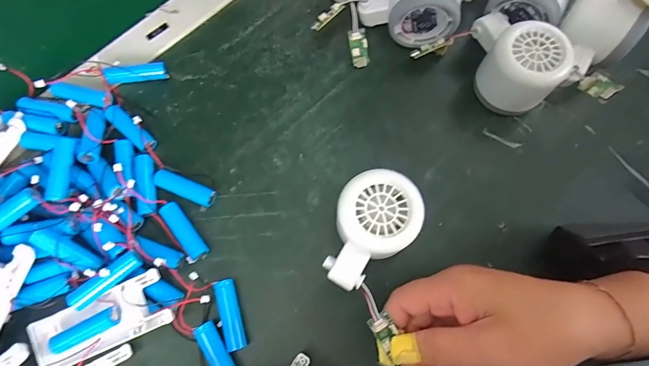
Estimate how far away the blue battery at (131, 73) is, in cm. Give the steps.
Edges: (104, 77), (166, 70)
Actual size ≈ 5.6 cm
Size in pixels = √((166 − 104)² + (77 − 70)²) = 62 px
Focal length ≈ 360 px
Distance = focal length × actual size ÷ size in pixels = 360 × 5.6 ÷ 62 = 32.5 cm
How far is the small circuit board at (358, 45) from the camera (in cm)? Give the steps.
Edges: (352, 30), (359, 68)
Actual size ≈ 3.5 cm
Size in pixels = √((359 − 352)² + (68 − 30)²) = 39 px
Distance = focal length × actual size ÷ size in pixels = 360 × 3.5 ÷ 39 = 32.3 cm
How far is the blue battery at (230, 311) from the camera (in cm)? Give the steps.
Edges: (221, 280), (238, 350)
Actual size ≈ 5.4 cm
Size in pixels = √((238 − 221)² + (350 − 280)²) = 72 px
Distance = focal length × actual size ÷ size in pixels = 360 × 5.4 ÷ 72 = 27.0 cm
